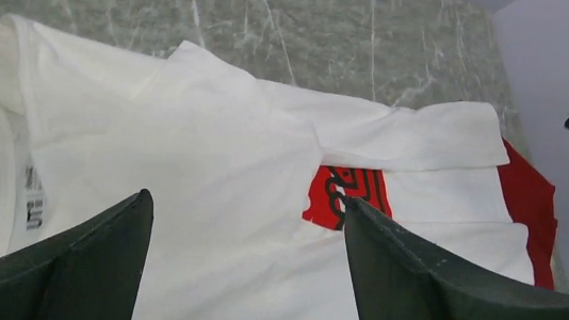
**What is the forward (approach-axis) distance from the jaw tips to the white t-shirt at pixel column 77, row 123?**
5.9 in

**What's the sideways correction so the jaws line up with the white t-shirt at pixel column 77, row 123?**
left by 5.8 in

